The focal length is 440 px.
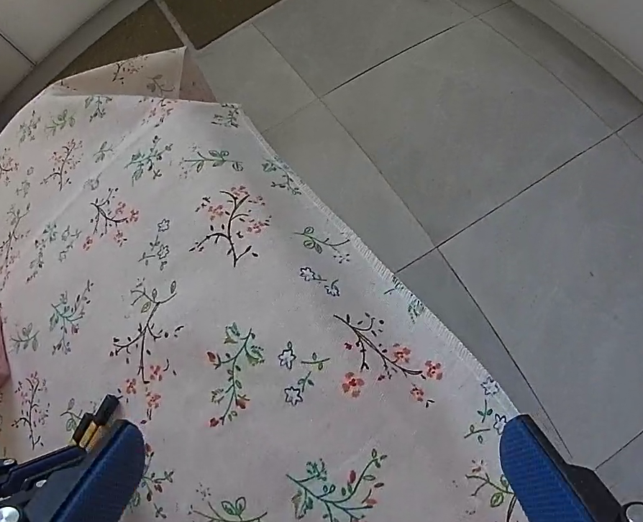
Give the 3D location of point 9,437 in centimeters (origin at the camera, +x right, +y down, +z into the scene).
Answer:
(-23.9, 12.8, 25.7)

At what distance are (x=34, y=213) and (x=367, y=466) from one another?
349mm

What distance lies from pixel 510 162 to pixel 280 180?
33.6 cm

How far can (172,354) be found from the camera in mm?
233

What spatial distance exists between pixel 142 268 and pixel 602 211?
476 mm

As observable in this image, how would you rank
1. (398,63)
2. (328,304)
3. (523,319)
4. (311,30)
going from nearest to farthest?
(328,304) < (523,319) < (398,63) < (311,30)

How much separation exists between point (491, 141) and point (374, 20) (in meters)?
0.320

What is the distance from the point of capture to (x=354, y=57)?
0.642 metres

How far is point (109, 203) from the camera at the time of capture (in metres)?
0.300

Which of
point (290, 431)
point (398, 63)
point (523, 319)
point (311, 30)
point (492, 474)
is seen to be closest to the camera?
point (492, 474)

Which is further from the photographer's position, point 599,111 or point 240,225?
point 599,111

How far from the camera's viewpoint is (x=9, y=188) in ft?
1.190

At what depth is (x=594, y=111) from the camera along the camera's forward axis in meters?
0.487

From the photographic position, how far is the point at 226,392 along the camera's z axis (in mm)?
215

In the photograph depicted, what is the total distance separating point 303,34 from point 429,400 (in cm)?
69.3

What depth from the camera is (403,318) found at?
223 millimetres

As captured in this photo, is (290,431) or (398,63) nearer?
(290,431)

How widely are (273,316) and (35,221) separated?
0.263 meters

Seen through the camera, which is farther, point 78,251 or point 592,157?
point 592,157

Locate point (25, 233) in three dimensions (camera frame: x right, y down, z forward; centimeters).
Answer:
(-26.5, -3.1, 33.5)

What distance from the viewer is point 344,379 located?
198mm

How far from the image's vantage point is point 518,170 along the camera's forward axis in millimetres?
491

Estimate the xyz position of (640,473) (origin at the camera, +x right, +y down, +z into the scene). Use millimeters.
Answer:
(330, 209, 329)
